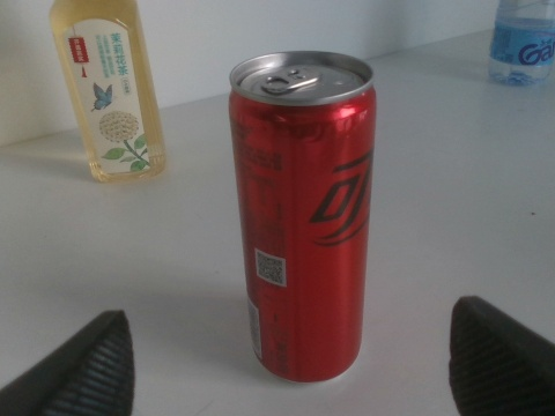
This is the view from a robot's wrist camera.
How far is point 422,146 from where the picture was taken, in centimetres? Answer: 45.5 cm.
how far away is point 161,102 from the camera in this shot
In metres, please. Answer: 0.558 m.
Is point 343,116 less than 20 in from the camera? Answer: Yep.
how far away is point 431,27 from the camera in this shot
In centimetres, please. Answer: 70.2 cm.
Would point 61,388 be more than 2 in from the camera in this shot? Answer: Yep.
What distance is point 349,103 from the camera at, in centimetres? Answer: 17.6 cm.
